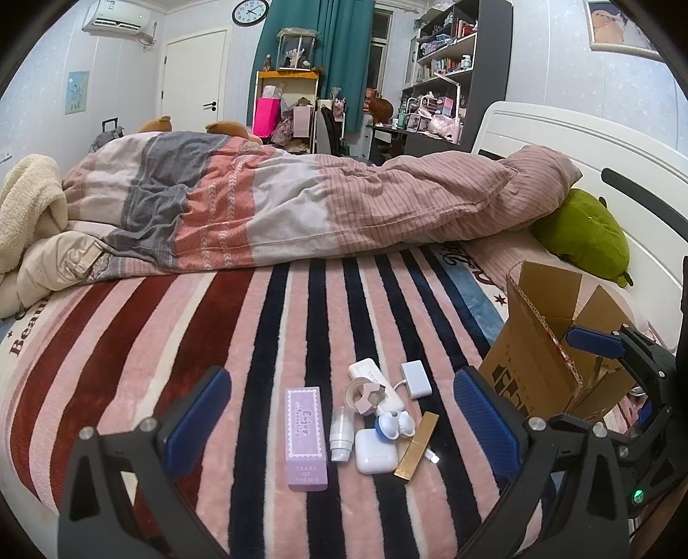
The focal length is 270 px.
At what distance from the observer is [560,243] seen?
530 millimetres

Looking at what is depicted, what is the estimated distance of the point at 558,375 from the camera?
6.23 inches

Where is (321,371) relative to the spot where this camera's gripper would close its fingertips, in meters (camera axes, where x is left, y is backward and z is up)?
(0.026, -0.189, -0.066)

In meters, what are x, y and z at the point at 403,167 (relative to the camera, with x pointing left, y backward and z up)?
(-0.145, -0.567, 0.295)

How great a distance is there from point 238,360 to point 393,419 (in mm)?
202

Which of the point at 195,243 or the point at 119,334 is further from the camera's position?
the point at 195,243

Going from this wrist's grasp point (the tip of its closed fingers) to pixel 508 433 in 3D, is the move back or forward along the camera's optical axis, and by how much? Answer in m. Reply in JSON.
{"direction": "back", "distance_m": 0.068}

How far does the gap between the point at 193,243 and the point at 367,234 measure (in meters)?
0.341

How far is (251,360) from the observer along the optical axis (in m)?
0.314

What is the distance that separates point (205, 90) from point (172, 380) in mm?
3231

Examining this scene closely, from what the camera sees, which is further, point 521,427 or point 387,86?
point 387,86

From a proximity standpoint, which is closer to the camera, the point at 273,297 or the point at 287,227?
the point at 273,297

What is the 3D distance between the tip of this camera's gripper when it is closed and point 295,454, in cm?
14.2

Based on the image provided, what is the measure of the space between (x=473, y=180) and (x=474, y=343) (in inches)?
13.27

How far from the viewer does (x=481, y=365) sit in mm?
332

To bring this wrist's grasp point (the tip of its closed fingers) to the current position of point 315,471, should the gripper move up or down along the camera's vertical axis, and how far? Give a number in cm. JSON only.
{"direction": "down", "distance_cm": 12.7}

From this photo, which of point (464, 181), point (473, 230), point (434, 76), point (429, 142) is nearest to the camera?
point (464, 181)

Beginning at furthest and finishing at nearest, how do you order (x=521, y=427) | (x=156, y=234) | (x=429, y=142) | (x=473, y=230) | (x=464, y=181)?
(x=429, y=142) → (x=473, y=230) → (x=464, y=181) → (x=156, y=234) → (x=521, y=427)

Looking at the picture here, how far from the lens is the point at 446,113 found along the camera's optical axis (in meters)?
1.585

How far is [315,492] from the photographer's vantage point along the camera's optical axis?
19.4 cm

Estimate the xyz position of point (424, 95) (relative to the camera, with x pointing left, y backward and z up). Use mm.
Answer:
(-707, -1745, 1698)

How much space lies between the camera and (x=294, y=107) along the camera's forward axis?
2020mm

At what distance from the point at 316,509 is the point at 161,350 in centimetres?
27.6

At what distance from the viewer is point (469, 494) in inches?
7.60

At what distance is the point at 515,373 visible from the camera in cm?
24.7

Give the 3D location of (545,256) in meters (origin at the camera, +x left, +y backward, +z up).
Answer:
(-0.538, -0.544, 0.090)

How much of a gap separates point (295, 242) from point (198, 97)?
3.052 m
